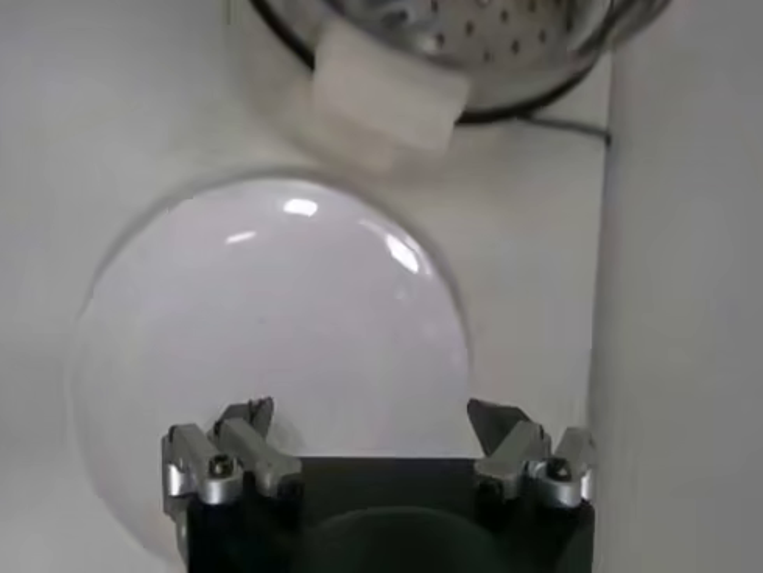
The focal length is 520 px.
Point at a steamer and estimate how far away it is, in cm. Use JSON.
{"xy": [514, 39], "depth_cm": 35.2}
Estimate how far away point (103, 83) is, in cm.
43.2
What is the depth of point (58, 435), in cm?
38.7
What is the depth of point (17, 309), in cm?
39.3
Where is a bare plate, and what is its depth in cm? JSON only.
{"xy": [263, 343], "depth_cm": 43.0}
